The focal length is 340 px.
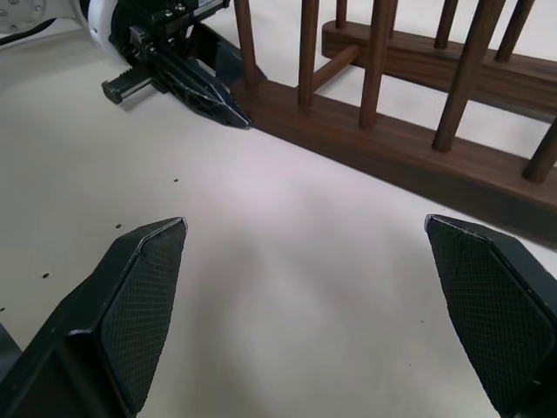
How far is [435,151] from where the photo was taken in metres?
0.163

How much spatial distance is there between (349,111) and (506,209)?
0.301 ft

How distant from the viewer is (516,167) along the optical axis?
0.151 m

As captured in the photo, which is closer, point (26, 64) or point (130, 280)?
point (130, 280)

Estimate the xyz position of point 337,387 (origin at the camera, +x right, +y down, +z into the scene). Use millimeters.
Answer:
(21, 60, 114)

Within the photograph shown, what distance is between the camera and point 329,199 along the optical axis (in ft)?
0.546

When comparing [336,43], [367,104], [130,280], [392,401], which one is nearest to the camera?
[130,280]

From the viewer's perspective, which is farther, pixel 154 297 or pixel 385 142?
pixel 385 142

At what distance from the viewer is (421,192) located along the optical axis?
16.6cm

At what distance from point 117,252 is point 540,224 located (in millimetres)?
160

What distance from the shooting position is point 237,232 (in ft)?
0.518

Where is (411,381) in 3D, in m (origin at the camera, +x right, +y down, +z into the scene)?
(0.044, 0.056, 0.110)

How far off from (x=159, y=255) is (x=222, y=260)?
0.068 meters

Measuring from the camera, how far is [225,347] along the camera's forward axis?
124 millimetres

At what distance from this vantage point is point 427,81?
0.762ft

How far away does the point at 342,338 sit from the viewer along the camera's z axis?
12.4cm

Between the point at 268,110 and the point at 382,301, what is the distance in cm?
12.3

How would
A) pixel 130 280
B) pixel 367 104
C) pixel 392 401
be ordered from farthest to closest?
pixel 367 104
pixel 392 401
pixel 130 280

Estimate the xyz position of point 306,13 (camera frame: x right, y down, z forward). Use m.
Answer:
(0.016, -0.094, 0.165)

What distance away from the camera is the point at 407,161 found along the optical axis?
163mm

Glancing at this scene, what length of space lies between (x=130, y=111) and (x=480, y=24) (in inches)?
7.63

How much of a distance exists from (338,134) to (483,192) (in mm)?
72

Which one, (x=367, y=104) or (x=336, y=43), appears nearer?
(x=367, y=104)
